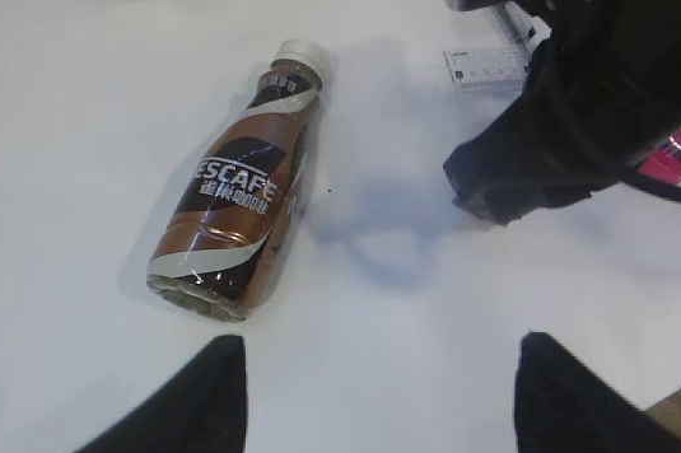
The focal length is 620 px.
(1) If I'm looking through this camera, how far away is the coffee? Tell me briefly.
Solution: I'd say 310 mm.
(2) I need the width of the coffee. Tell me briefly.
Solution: 53 mm, roughly.
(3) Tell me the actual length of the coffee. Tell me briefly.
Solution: Best guess, 163 mm.
